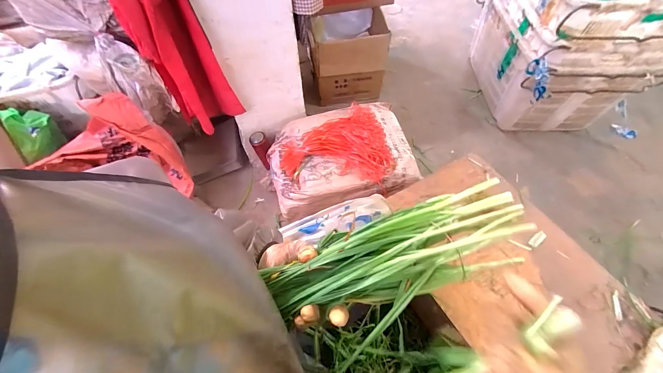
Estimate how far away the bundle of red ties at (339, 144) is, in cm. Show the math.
Opposite edges: (280, 158), (394, 158)
True size ≈ 39.1 cm
Size in pixels = 394 − 280 = 114 px
Focal length ≈ 280 px
Depth = focal length × true size / size in pixels = 280 × 39.1 / 114 = 96.0 cm
